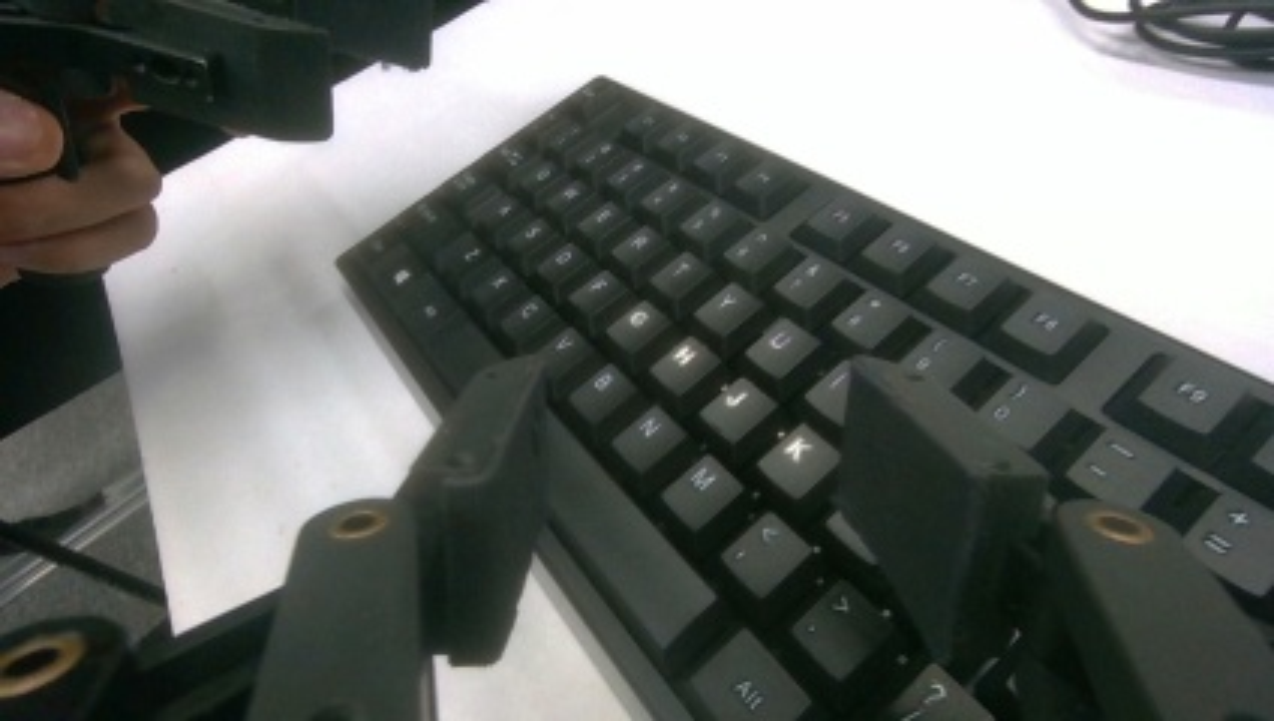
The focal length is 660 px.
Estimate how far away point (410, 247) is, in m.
0.226
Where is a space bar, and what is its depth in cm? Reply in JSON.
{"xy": [665, 605], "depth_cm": 12.7}
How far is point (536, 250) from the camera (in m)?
0.202
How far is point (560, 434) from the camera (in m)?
0.159
